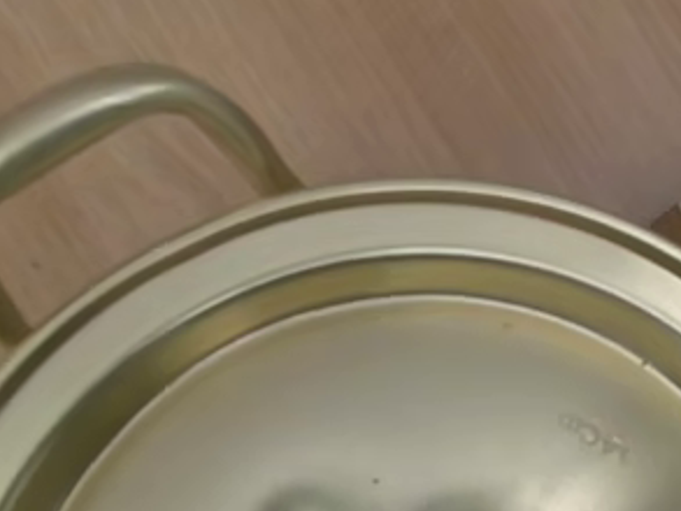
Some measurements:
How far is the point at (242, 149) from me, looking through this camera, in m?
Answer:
0.154
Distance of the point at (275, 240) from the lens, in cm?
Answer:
15.2
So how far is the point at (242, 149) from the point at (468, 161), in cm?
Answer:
9.6
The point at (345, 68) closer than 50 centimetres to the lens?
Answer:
yes
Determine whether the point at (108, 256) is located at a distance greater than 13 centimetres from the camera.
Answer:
yes
